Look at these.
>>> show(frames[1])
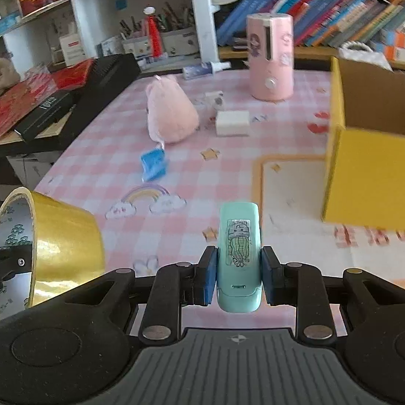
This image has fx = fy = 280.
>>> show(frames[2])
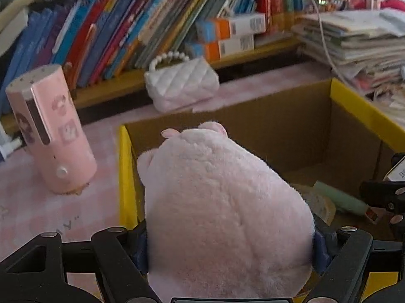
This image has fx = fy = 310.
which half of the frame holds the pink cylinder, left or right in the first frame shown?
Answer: right
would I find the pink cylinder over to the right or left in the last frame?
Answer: left
